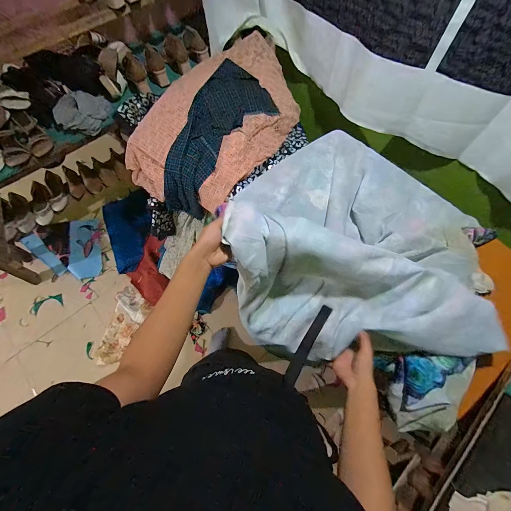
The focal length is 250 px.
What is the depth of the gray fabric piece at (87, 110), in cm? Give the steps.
Edge pixels: (56, 103), (111, 117)
Actual size ≈ 22.2 cm
Size in pixels = √((111 - 56)² + (117 - 103)²) = 57 px
Depth = focal length · actual size / size in pixels = 250 · 22.2 / 57 = 97.4 cm
